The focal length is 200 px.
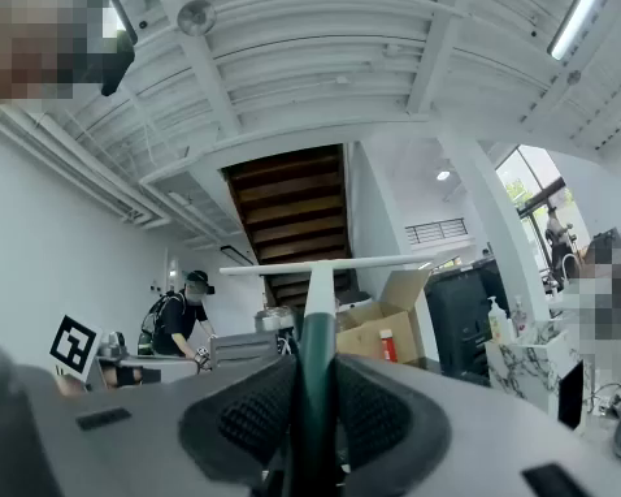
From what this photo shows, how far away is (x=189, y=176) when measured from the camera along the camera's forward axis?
1.977m

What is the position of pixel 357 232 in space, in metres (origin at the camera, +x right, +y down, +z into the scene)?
(0.621, -0.215, 2.512)

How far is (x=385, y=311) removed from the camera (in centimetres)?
139.1

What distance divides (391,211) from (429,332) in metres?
0.927

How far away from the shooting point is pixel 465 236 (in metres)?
4.871

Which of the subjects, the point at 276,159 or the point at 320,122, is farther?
the point at 276,159

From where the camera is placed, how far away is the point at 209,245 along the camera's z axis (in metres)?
3.147

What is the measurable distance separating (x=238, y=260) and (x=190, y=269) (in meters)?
0.963

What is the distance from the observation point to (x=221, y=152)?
62.04 inches

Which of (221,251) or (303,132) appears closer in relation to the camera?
(303,132)

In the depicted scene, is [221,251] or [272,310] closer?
[272,310]

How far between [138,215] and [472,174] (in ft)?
11.717

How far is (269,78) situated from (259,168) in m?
0.874

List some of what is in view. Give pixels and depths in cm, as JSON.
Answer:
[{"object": "dark green handle", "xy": [313, 355], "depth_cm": 10.2}]

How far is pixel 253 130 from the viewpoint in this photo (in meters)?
1.540

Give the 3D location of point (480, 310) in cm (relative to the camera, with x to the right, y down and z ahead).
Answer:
(134.4, 48.0, 120.4)

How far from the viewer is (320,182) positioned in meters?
2.113

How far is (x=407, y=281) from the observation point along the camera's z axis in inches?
46.34
